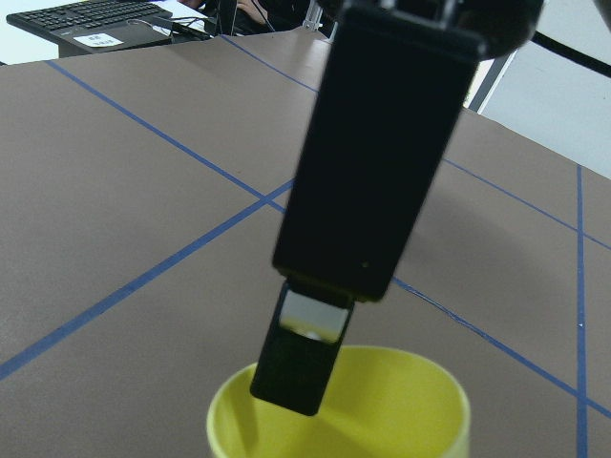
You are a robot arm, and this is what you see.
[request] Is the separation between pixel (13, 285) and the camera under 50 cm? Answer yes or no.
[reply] yes
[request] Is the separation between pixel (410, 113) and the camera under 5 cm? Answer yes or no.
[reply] no
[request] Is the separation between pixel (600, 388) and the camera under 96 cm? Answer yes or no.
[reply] yes
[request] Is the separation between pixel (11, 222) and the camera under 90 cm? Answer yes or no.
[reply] yes
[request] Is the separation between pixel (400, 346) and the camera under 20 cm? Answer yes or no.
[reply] no
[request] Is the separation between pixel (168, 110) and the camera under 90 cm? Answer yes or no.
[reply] yes
